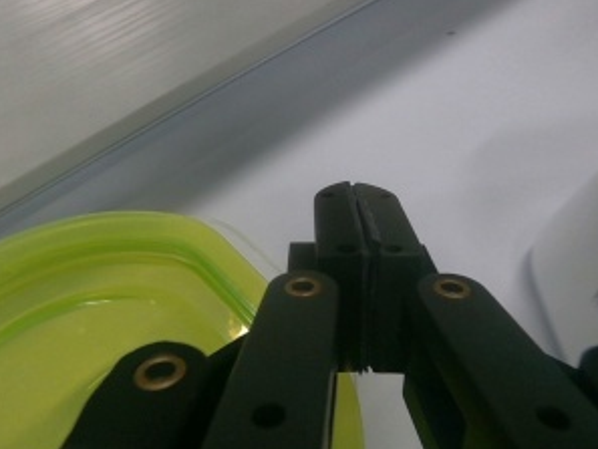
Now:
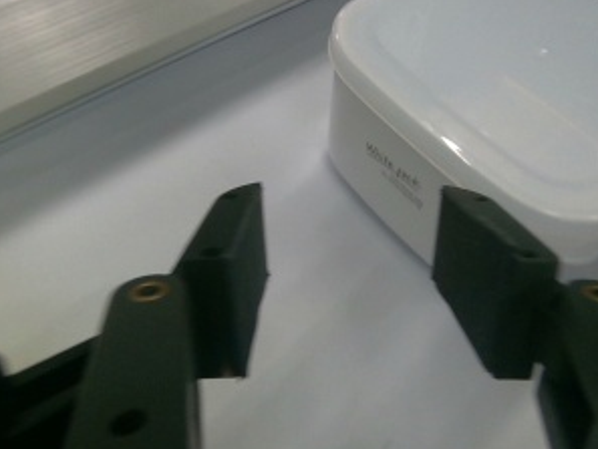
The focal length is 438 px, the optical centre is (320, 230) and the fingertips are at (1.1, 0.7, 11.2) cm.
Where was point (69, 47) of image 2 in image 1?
[146, 61]
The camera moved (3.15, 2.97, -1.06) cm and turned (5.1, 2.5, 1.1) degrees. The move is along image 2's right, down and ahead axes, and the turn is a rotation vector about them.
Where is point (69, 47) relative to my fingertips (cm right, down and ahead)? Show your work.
Match in image 1: (146, 61)
Lens distortion: small
With the camera's turn undone = (146, 61) rotated by (-5.1, -2.5, -1.1) degrees = (126, 105)
Parallax in y = 105 - 47 = 58 px
Pixels from centre = 105 - 230 = -125 px
Depth = (focal length × move down - pixels from centre × move ahead) / parallax = (438 × 2.97 - (-125) × (-1.06)) / 58 = (1300.86 - 132.5) / 58 = 1168.36 / 58 = 20.1 cm
Right of the camera ≈ -11.6 cm
Down from the camera ≈ -8.6 cm
Offset = (right, down, depth) - fingertips = (-11.6, -8.6, 20.1) - (1.1, 0.7, 11.2) = (-12.7, -9.3, 8.9) cm
Between the fingers? no
